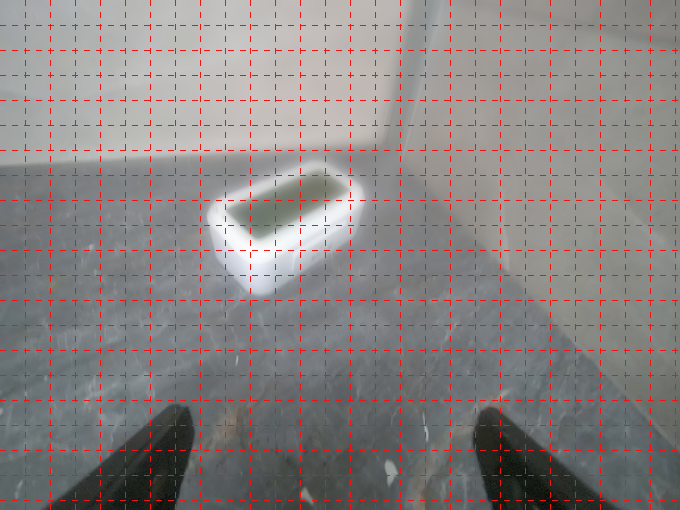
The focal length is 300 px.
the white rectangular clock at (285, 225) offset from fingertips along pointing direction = 0.159m.
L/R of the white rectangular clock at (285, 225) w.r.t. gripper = Left.
